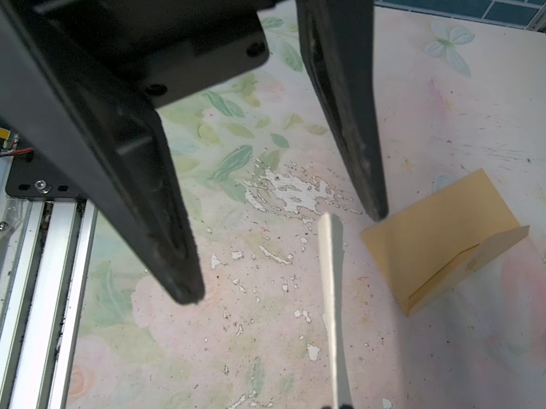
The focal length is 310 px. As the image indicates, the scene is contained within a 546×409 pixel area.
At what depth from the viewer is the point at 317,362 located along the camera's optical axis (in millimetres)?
320

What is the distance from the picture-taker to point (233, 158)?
41.9cm

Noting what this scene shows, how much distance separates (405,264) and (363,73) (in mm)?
332

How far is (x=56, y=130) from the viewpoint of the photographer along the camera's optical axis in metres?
0.083

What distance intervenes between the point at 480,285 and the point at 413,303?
10.4cm

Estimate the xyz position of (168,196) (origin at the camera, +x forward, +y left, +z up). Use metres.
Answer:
(0.115, 0.033, 0.002)

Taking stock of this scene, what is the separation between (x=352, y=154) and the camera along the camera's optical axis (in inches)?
3.52

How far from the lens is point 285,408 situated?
303 mm

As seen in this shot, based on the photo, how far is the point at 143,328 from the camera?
0.336 m

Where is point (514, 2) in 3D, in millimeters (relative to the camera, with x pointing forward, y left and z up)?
(579, -470, 368)

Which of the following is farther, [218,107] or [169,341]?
[218,107]

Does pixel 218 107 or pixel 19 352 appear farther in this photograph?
pixel 218 107

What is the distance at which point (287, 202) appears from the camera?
396mm

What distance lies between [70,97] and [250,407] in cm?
30.6

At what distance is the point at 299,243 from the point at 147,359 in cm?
19.0

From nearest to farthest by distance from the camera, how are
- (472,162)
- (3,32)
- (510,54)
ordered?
(3,32) < (472,162) < (510,54)

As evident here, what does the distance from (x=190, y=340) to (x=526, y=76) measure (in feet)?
2.143

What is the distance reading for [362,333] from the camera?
0.332 m

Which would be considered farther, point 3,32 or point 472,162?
point 472,162

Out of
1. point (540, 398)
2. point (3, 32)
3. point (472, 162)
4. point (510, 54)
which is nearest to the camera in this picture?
point (3, 32)

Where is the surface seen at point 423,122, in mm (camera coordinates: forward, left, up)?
(457, -229, 115)

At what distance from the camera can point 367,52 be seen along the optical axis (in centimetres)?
8.1

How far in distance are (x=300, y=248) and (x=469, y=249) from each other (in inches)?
8.85
